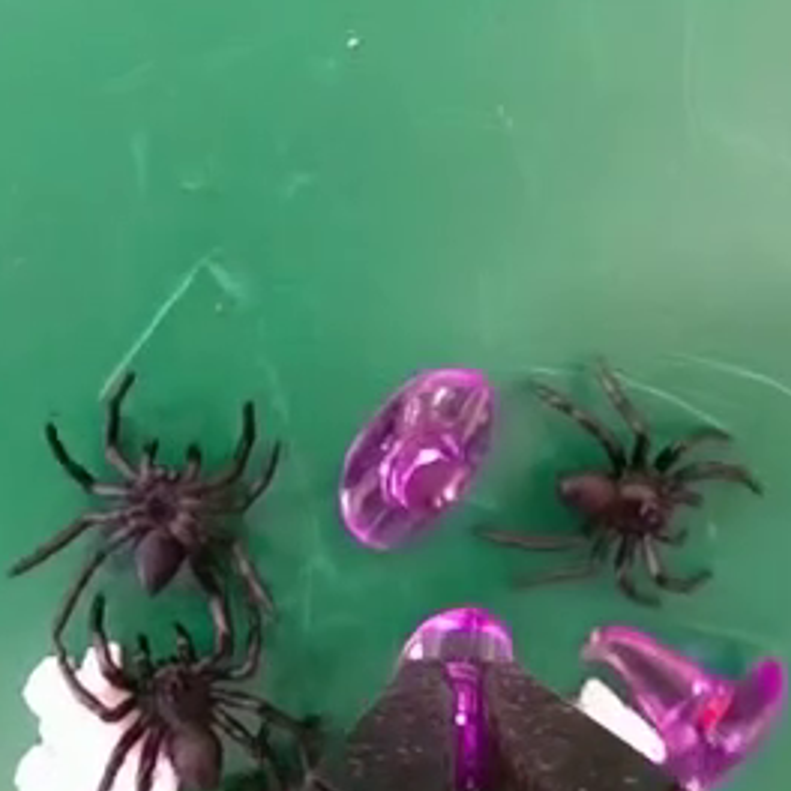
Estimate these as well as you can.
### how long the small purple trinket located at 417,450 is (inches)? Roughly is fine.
1

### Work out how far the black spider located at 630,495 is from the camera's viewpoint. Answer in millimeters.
122

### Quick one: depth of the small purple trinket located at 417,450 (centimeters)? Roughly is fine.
12

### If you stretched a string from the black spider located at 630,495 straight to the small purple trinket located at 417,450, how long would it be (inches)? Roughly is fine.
1

